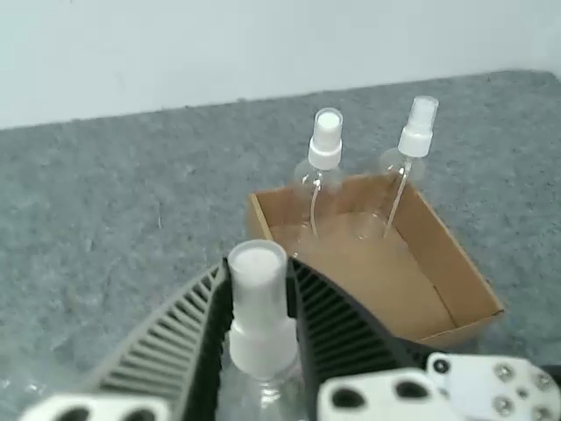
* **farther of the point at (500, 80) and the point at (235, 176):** the point at (500, 80)
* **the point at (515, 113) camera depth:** 60.2 centimeters
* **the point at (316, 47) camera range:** 52.4 centimeters
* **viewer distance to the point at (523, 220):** 43.7 centimeters
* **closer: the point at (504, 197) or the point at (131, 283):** the point at (131, 283)
